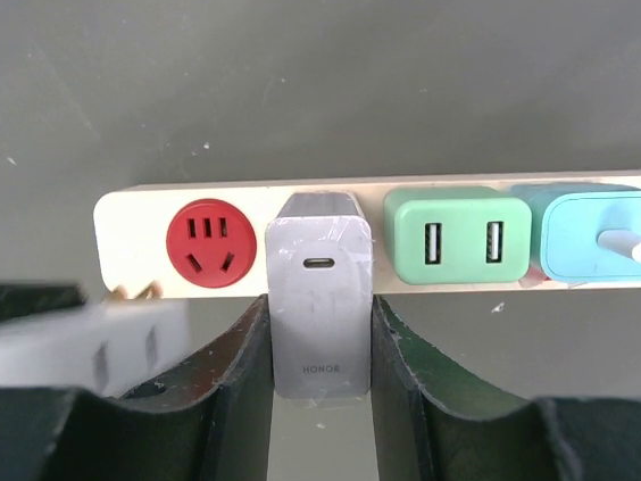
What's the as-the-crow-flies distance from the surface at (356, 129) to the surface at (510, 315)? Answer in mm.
approx. 114mm
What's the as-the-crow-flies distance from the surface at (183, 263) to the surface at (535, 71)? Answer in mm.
approx. 169mm
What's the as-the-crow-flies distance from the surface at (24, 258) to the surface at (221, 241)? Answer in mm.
approx. 111mm
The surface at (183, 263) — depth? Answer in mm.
approx. 179mm
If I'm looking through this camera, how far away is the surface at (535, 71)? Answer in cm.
approx. 18.7cm
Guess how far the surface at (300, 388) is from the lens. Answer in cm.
approx. 12.8cm
